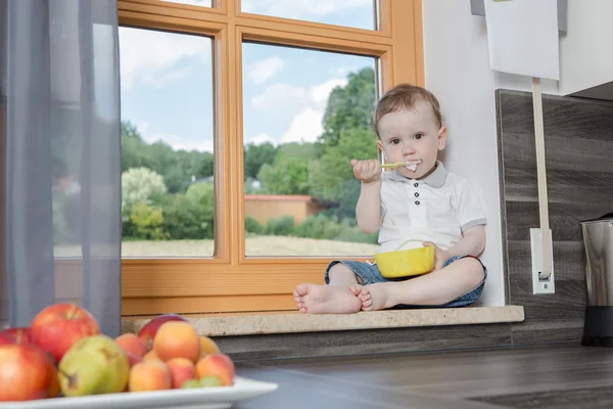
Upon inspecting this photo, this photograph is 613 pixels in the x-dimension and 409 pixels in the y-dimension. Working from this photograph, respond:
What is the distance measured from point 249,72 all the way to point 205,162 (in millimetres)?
263

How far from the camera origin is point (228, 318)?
1483 millimetres

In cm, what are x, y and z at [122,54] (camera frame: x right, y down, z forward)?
(-46, -38, 195)

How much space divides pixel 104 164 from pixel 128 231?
27.4 inches

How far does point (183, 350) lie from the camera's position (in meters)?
0.73

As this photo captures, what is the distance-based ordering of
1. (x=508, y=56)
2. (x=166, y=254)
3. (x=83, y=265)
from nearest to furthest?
(x=83, y=265) < (x=508, y=56) < (x=166, y=254)

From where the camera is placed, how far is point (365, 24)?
213 centimetres

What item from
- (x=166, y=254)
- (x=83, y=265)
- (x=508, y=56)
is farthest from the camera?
(x=166, y=254)

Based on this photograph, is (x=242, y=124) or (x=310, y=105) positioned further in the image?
(x=310, y=105)

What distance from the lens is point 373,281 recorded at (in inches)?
70.1

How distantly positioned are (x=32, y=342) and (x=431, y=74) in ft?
5.13

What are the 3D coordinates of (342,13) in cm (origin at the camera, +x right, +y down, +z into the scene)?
(10, -52, 210)

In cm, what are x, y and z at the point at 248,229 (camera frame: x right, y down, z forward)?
(-16, 7, 216)

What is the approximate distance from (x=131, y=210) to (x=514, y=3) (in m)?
1.32

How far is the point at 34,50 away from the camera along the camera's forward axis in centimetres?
143

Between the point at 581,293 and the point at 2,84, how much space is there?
4.62ft

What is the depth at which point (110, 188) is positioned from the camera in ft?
4.83

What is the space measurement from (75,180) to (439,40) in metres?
1.07

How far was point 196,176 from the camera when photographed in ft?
7.22

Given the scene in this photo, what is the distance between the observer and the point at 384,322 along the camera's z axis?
1.61m

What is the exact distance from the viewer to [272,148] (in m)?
2.19

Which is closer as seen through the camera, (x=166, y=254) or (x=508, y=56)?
(x=508, y=56)

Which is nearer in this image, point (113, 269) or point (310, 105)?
point (113, 269)
